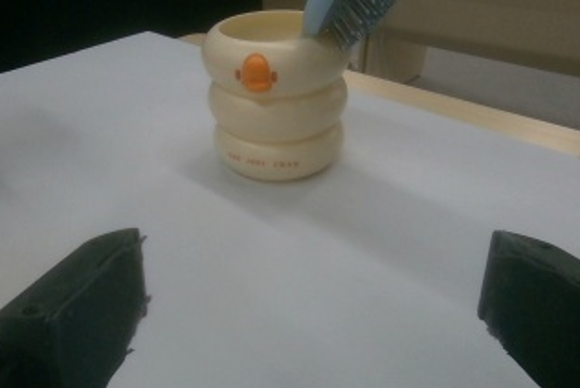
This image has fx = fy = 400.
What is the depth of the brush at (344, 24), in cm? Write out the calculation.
True span: about 4.2 cm
Edge pixels: (303, 24), (375, 24)
Span in the image = 375 - 303 = 72 px
Distance = focal length * true span / span in the image = 400 * 4.2 / 72 = 23.3 cm
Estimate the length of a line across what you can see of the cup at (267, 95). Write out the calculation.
True span: about 9.8 cm
Edge pixels: (208, 95), (345, 95)
Span in the image = 345 - 208 = 137 px
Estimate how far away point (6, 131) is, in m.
0.38
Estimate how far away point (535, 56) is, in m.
1.37
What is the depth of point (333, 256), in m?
0.24
